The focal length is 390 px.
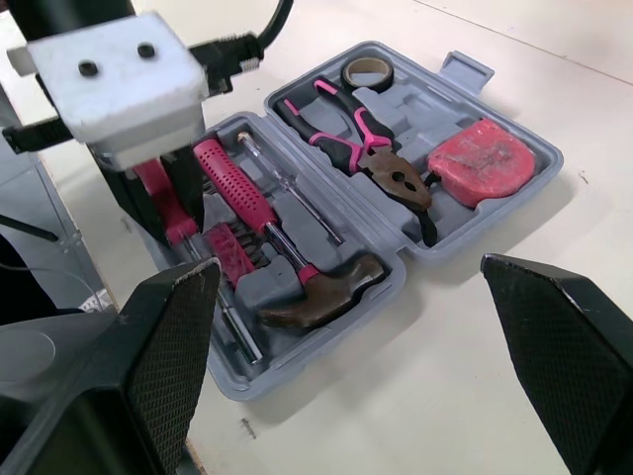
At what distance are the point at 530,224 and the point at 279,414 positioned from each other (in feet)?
0.619

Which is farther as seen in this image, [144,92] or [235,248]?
[235,248]

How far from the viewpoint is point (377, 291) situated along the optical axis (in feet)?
0.700

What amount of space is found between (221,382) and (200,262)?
0.425 ft

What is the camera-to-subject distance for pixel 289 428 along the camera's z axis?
7.82 inches

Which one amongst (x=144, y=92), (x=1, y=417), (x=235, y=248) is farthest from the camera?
(x=1, y=417)

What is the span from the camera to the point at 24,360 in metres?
0.316

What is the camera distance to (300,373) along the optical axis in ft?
0.690

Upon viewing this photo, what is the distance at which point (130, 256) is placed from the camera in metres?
0.279

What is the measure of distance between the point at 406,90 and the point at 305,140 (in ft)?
0.308

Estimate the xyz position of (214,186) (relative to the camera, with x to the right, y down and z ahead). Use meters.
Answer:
(-0.078, -0.038, 0.287)

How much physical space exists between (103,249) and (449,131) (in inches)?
10.56

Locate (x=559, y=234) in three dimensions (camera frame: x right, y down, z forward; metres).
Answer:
(0.148, -0.002, 0.239)

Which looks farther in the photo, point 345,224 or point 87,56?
point 345,224

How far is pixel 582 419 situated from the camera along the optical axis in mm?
66

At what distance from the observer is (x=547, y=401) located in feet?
0.249

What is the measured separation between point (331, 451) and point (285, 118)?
0.239 meters

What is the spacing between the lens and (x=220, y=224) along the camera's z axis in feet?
0.851

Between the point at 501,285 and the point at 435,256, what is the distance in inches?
5.13

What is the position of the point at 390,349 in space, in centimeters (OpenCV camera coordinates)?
(3.9, 6.2, 21.4)

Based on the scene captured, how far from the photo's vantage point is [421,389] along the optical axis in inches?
7.91

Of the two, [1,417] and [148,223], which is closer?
[148,223]

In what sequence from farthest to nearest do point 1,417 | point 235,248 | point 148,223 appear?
point 1,417, point 235,248, point 148,223
